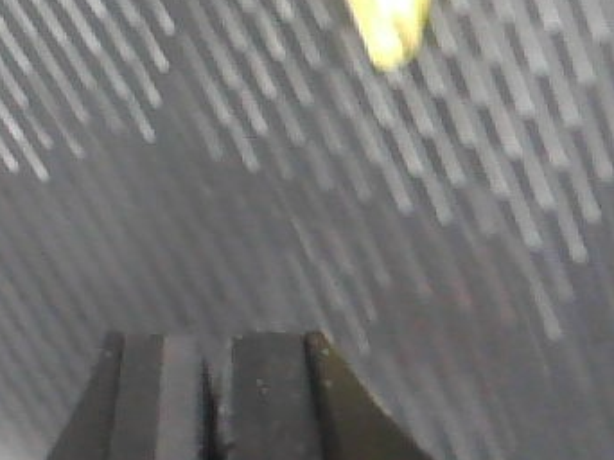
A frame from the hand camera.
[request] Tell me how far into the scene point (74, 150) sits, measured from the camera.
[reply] About 15 inches from the camera.
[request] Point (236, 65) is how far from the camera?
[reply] Estimated at 14 inches.
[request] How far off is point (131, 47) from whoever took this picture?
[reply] I'd estimate 14 inches.
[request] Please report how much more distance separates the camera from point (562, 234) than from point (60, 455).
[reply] 10 inches.
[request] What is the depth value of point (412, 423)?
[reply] About 15 inches.
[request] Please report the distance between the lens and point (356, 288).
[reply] Around 14 inches.
